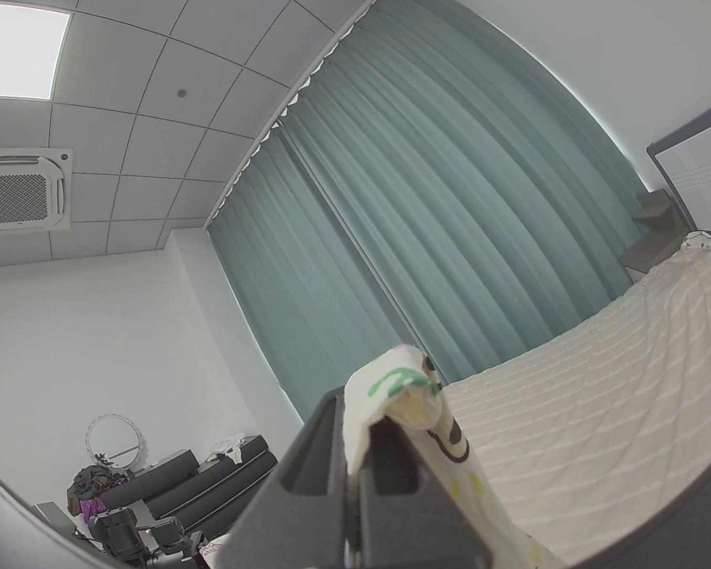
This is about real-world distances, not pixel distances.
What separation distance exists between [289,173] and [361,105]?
33.56 inches

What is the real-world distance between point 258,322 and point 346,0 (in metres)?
3.02

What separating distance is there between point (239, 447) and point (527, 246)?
2.76 metres

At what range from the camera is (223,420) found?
2.49 meters

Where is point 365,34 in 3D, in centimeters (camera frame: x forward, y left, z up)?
(156.2, -9.6, 188.8)

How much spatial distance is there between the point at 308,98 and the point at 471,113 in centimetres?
136.2

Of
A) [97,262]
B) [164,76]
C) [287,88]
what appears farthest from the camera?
[97,262]

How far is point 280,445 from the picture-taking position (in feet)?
7.95

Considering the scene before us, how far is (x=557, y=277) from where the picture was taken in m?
1.35

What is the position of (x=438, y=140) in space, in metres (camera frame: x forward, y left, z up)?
(1.529, -0.536, 0.891)

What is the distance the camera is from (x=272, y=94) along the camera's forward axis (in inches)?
74.11

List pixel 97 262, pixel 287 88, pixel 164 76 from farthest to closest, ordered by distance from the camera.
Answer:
pixel 97 262, pixel 287 88, pixel 164 76

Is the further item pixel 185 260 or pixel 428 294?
pixel 185 260

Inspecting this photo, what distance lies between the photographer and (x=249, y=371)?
2.60m

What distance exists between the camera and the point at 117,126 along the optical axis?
1.29 meters

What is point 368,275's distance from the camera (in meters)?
1.98

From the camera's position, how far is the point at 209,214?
2881 millimetres

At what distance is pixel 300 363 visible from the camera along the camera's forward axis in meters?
2.55

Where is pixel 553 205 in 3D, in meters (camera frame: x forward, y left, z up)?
(1.286, -1.118, 0.407)

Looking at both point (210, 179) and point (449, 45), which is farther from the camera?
point (210, 179)

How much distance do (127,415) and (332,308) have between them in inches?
83.22

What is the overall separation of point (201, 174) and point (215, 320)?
1464mm

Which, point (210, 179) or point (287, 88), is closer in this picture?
point (287, 88)
